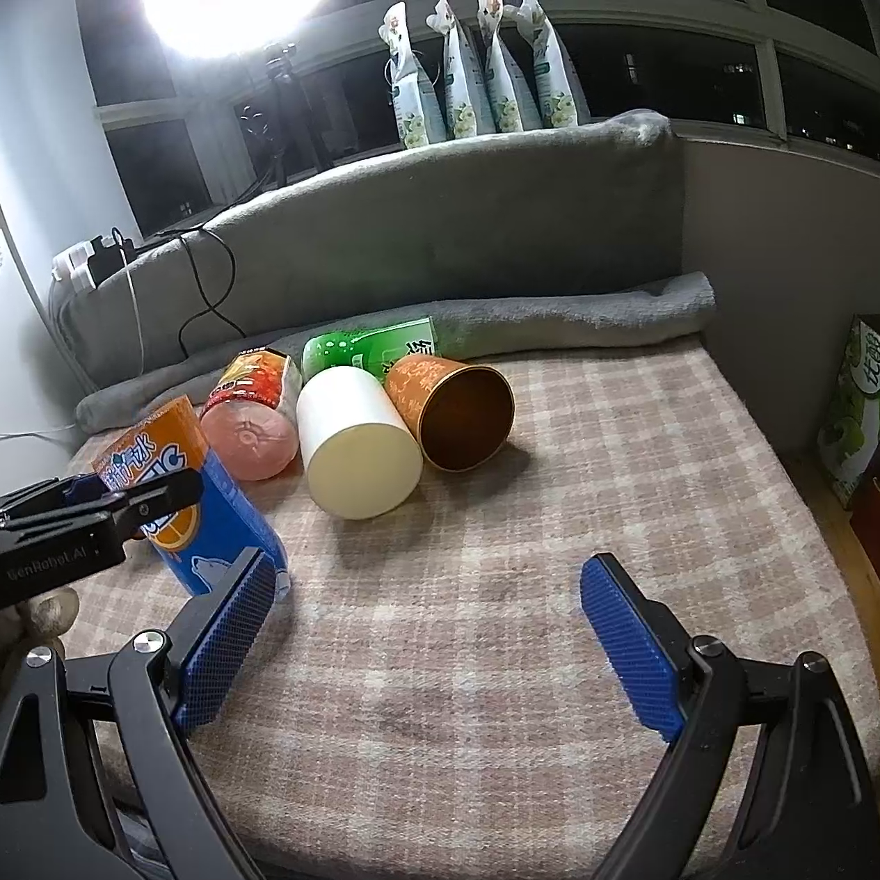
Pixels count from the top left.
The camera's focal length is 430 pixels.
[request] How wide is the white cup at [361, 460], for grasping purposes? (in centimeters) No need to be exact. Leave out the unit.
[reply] 6
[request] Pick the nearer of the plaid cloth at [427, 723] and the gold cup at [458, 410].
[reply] plaid cloth
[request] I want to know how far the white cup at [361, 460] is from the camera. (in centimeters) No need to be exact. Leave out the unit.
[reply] 25
